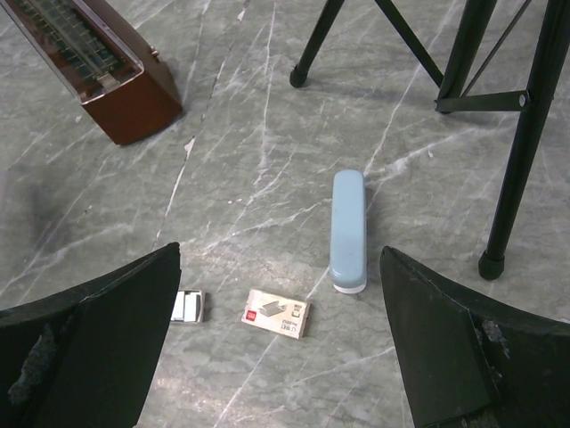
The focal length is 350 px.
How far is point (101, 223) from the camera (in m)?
0.395
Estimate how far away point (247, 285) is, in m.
0.336
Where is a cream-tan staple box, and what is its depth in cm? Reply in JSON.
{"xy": [273, 312], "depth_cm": 30.6}
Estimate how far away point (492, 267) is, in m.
0.278
